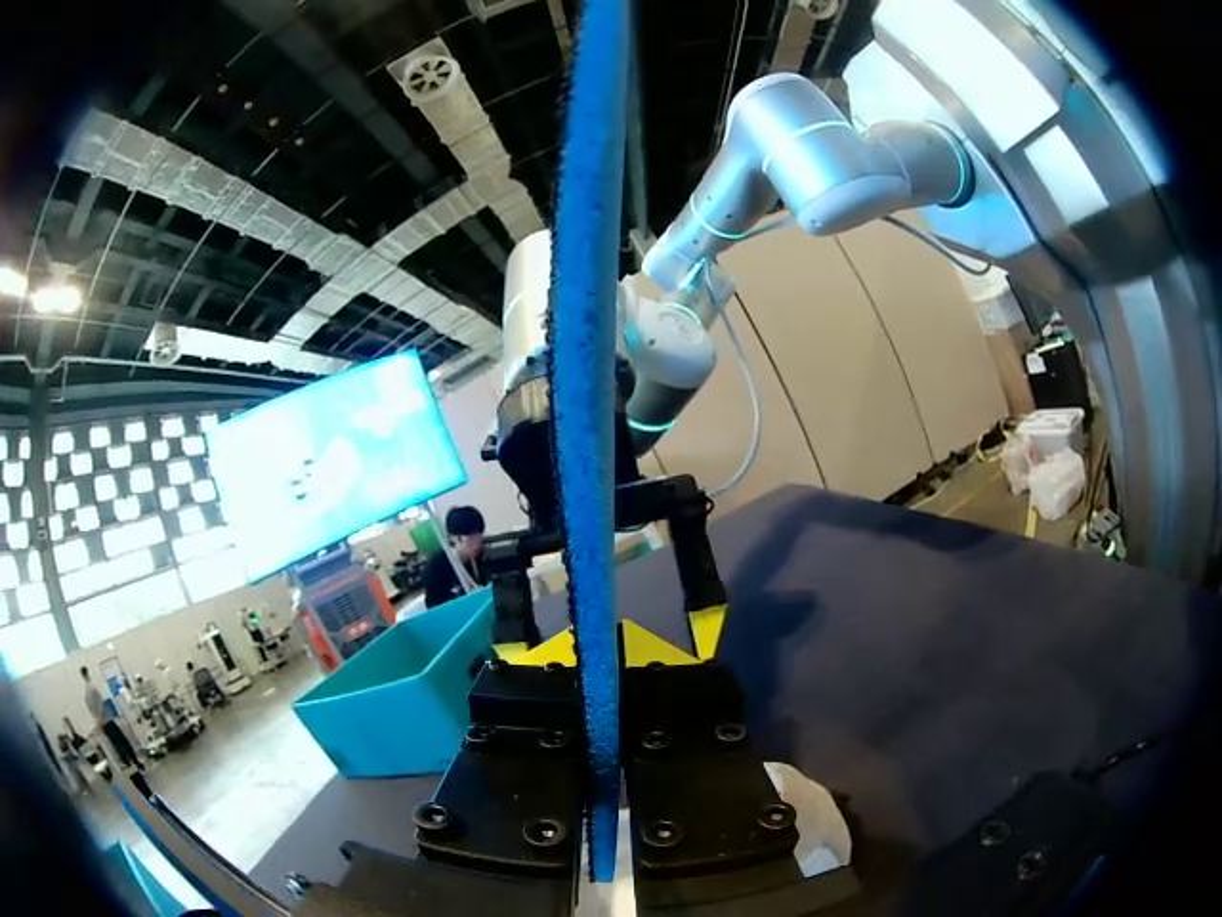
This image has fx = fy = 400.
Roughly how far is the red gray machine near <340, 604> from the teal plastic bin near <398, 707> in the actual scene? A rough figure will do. Approximately 111 inches.
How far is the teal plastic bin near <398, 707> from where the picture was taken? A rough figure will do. Approximately 14 inches.
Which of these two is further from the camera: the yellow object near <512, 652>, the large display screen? The large display screen.
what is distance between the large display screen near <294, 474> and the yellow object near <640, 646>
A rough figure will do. Approximately 64 inches.
